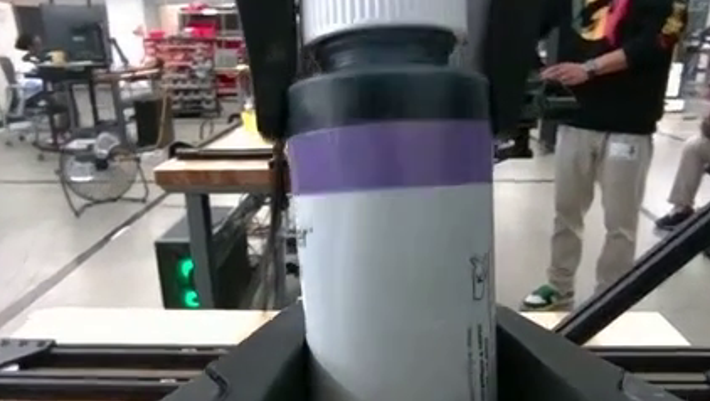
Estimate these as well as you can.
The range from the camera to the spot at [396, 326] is 7 cm.
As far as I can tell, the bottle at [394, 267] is 7 cm from the camera.
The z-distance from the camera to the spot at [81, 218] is 392 cm.
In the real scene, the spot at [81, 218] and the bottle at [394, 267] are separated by 433 cm, point to point.
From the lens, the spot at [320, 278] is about 8 cm away.
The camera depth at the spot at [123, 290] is 280 cm.
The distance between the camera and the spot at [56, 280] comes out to 292 cm.
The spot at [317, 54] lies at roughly 8 cm from the camera.
